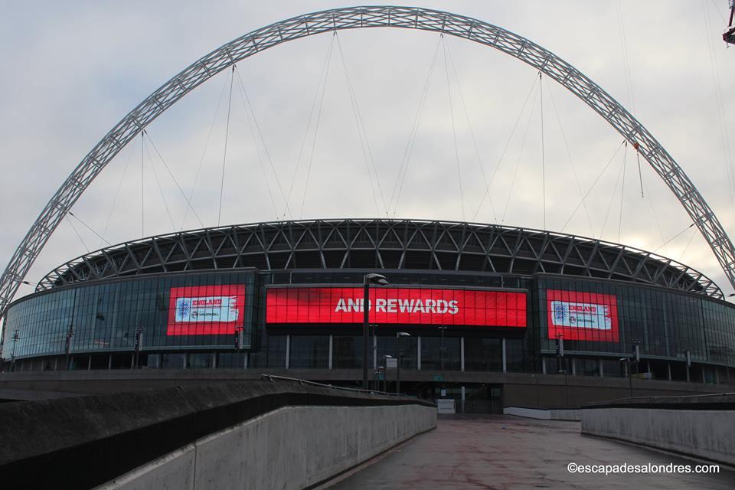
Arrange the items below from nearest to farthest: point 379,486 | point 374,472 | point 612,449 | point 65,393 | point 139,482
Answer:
point 139,482 → point 379,486 → point 374,472 → point 612,449 → point 65,393

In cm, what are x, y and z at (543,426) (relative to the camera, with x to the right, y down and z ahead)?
(1347, 1382, 4819)

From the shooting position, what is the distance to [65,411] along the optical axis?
451 cm

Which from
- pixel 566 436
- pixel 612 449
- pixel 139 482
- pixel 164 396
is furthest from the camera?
pixel 566 436

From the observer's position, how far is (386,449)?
2127 centimetres

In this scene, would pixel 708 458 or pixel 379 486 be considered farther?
pixel 708 458

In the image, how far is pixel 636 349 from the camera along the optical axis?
7512cm

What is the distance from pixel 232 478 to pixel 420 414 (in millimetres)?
27477

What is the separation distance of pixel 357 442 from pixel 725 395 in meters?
9.38

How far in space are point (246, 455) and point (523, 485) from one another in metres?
7.05

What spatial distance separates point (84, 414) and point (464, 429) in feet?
124

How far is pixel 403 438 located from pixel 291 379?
15583mm

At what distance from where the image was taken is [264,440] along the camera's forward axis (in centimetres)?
898

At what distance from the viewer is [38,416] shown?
13.9 ft

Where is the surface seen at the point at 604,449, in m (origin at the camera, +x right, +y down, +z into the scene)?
(8.33, 7.20, 22.19)

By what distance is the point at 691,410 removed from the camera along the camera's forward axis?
1805 cm

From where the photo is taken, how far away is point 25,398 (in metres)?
74.4

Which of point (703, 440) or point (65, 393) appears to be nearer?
point (703, 440)

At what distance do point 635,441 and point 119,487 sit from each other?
23667mm

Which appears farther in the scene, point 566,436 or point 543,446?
point 566,436

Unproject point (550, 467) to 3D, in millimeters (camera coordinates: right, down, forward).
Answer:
(4798, 5819, 16516)

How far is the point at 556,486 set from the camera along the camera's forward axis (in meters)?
12.7

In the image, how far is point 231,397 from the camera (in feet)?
25.5
